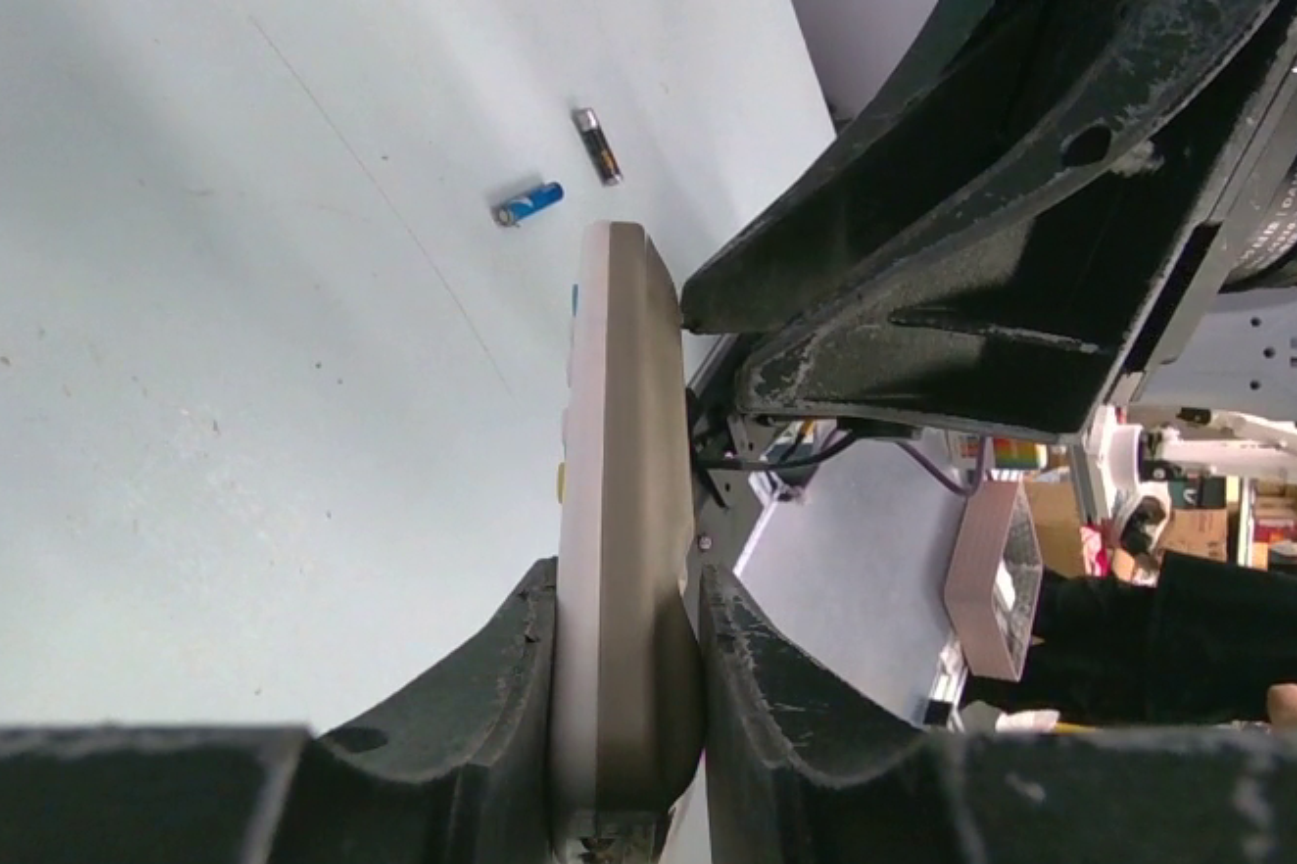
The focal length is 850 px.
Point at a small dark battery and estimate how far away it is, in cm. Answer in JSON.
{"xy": [596, 145], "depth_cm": 46.7}
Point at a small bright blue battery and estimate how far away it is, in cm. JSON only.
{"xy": [528, 204], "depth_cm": 42.3}
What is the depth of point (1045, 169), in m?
0.159
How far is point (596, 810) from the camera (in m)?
0.102
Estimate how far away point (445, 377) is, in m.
0.395
